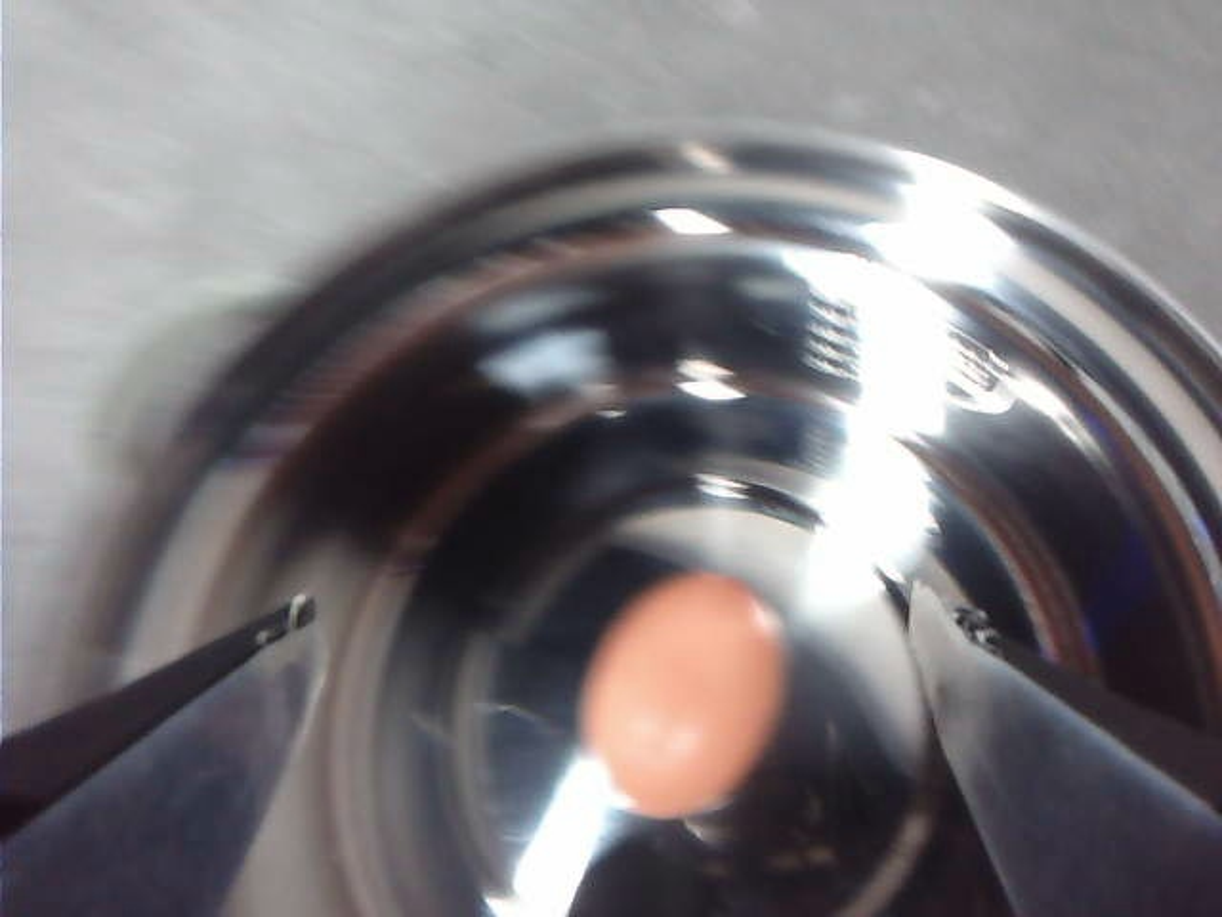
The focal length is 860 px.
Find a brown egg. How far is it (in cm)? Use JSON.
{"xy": [684, 679], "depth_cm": 19.7}
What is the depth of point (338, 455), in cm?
22.7
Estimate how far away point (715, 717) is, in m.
0.196
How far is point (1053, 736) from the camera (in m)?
0.099
